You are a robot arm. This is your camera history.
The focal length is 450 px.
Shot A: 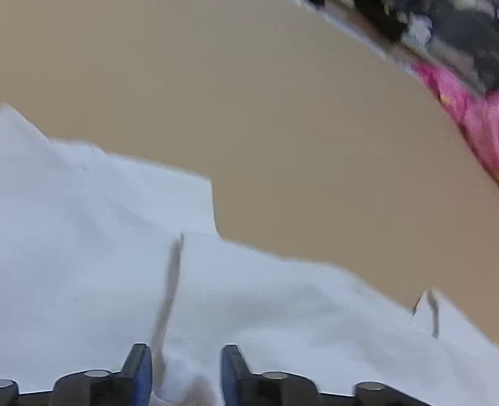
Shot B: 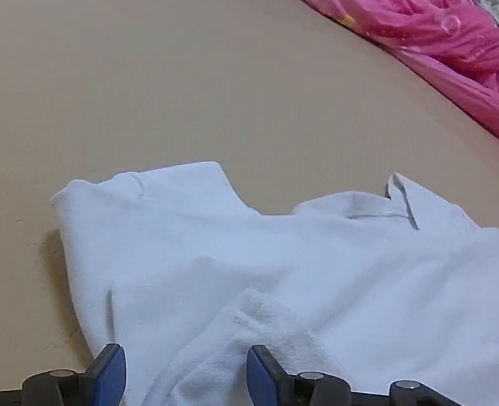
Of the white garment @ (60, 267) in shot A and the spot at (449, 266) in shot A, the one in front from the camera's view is the white garment @ (60, 267) in shot A.
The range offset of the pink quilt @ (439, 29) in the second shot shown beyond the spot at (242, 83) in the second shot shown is 54 cm.
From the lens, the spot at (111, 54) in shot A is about 39 cm away.
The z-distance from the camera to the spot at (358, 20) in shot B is 116 cm.
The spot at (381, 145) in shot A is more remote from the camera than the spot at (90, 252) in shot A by 43 cm.
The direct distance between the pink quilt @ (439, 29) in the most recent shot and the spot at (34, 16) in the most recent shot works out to 100 cm.
